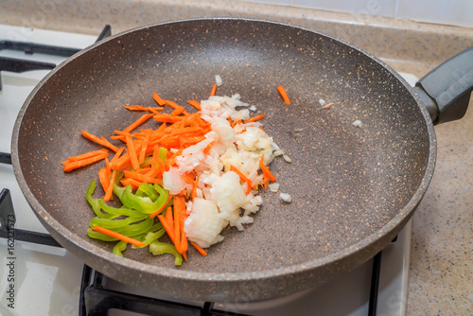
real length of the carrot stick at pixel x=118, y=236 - 0.040 m.
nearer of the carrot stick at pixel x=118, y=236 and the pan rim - The pan rim.
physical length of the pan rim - 0.254 m.
